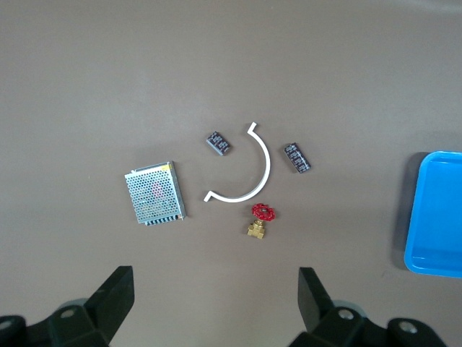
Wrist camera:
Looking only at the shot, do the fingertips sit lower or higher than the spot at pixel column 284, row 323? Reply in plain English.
The fingertips are higher in the shot.

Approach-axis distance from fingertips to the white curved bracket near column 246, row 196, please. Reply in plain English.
The remaining forward travel before the fingers are even with the white curved bracket near column 246, row 196 is 44.2 cm.

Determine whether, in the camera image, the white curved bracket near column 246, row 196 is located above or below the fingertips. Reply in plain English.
The white curved bracket near column 246, row 196 appears above the fingertips in the camera image.

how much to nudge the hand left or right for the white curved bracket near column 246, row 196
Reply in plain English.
The left-right offset of the white curved bracket near column 246, row 196 with respect to the end effector is 3.8 cm right.

